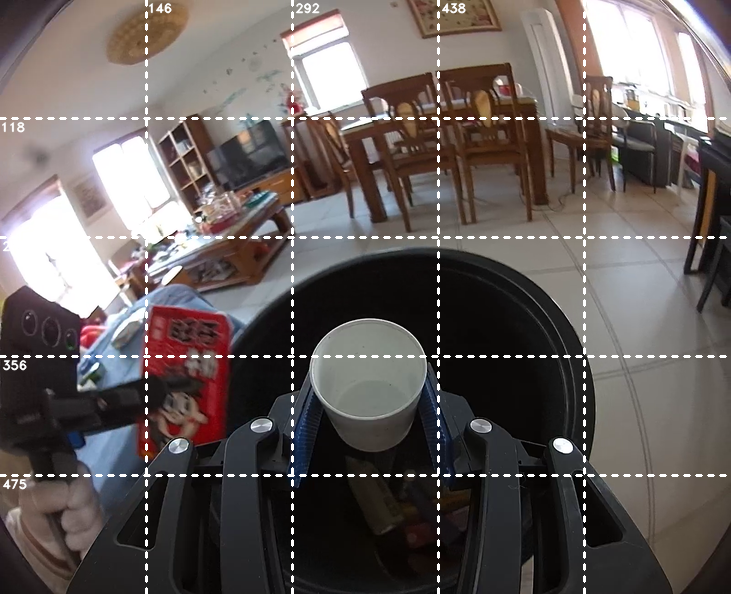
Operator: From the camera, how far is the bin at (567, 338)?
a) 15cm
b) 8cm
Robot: a
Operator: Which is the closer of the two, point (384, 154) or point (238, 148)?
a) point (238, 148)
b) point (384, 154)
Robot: b
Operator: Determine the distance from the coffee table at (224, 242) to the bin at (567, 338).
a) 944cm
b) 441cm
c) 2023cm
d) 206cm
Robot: d
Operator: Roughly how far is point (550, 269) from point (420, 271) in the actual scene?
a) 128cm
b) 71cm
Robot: a
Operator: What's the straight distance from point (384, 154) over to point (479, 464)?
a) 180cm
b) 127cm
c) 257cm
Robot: a
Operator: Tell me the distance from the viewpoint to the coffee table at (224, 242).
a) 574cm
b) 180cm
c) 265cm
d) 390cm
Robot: b
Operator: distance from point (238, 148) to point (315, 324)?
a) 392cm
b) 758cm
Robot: a
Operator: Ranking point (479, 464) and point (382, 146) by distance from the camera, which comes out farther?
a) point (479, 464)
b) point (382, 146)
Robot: b
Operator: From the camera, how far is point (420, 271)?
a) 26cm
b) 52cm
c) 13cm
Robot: a
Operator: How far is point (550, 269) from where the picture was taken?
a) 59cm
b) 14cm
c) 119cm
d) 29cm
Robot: c
